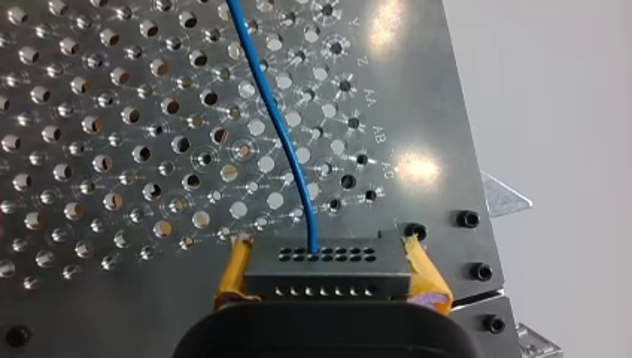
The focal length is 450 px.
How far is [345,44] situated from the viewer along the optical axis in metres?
0.24

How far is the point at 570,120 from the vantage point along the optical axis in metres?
0.27

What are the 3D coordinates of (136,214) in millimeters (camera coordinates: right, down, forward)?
(-93, 11, 231)

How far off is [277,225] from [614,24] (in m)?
0.23

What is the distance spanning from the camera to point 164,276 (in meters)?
0.23

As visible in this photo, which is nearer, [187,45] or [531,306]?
[187,45]

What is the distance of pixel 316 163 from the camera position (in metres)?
0.24

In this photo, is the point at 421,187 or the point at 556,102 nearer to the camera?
the point at 421,187

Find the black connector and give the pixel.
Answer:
(328, 266)

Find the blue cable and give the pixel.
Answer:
(275,118)

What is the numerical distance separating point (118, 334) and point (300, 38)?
180 millimetres

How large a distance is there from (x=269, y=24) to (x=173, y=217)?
0.11 m

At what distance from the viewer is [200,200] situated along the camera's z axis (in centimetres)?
23.3

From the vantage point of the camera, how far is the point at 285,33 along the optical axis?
0.23 meters

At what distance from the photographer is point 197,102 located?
231 mm

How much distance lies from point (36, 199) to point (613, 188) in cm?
32.5

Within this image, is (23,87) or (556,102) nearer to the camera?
(23,87)

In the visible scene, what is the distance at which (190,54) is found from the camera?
230 millimetres

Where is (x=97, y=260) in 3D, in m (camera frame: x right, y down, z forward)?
(-0.112, 0.035, 0.230)
